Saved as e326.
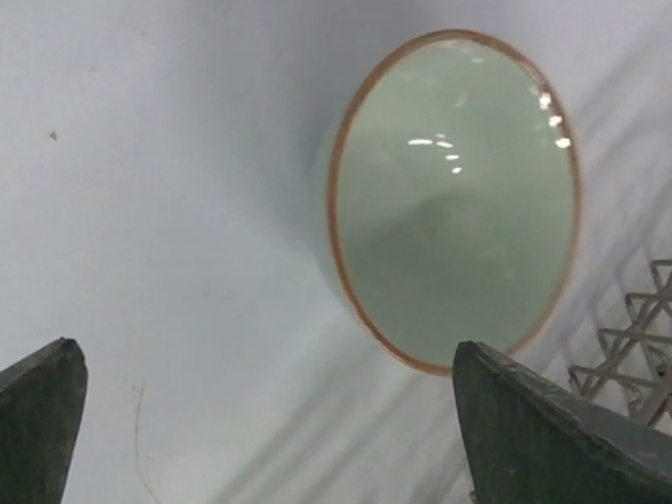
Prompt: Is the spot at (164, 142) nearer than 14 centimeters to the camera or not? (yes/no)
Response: no

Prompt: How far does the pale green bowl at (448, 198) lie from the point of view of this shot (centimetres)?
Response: approx. 29.0 centimeters

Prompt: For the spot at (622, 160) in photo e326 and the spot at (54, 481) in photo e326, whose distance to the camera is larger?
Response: the spot at (622, 160) in photo e326

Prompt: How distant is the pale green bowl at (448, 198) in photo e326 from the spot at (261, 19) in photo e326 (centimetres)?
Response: approx. 10.6 centimeters

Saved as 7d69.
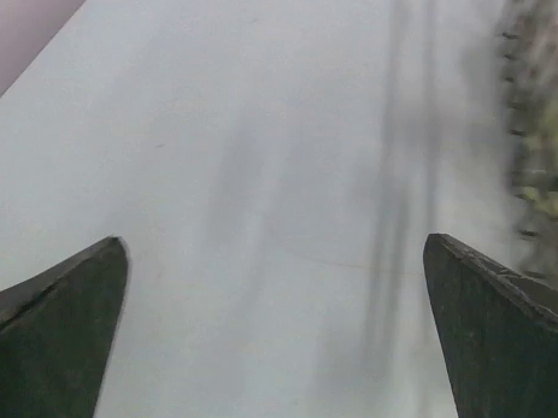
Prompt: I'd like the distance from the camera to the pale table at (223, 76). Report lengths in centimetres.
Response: approx. 41.6 centimeters

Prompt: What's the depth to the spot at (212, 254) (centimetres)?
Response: approx. 32.1 centimeters

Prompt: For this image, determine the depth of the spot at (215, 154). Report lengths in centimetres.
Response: approx. 36.8 centimeters

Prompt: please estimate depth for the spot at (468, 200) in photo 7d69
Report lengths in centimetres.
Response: approx. 34.3 centimeters

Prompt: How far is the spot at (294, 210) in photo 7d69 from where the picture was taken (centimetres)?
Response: approx. 34.0 centimeters

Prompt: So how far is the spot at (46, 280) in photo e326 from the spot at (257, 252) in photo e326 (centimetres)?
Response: approx. 8.1 centimeters

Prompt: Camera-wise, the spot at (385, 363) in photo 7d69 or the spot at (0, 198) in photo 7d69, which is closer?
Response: the spot at (385, 363) in photo 7d69

